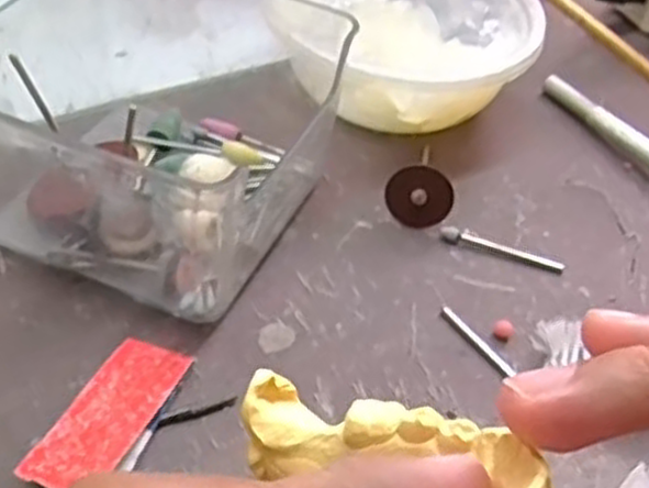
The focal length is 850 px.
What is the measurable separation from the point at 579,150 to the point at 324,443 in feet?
0.681

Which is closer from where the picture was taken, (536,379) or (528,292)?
(536,379)

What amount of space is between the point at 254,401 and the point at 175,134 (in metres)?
0.151

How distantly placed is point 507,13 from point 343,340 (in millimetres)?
151

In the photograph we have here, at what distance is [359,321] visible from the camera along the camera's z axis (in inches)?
10.17

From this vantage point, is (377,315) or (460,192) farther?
(460,192)

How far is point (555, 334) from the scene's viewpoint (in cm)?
24.9

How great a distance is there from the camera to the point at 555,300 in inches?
10.72

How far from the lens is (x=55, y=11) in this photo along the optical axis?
271mm

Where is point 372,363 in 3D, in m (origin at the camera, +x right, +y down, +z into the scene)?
(0.014, 0.035, 0.247)

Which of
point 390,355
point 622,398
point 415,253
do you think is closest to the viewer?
point 622,398

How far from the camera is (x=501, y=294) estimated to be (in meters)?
0.272

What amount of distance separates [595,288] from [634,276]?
0.016 metres

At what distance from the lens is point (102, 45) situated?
29.9 centimetres

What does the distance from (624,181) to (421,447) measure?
0.650 feet

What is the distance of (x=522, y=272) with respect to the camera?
0.280m

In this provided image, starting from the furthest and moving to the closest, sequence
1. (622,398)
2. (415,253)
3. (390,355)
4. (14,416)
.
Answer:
1. (415,253)
2. (390,355)
3. (14,416)
4. (622,398)

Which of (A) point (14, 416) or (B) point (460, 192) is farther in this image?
(B) point (460, 192)

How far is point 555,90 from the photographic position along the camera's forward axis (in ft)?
1.150

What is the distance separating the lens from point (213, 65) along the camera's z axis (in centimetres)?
29.5

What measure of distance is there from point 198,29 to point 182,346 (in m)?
0.112

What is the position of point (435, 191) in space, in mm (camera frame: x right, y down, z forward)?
(37, -18, 283)

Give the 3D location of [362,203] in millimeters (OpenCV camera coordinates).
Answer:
(14, -14, 296)
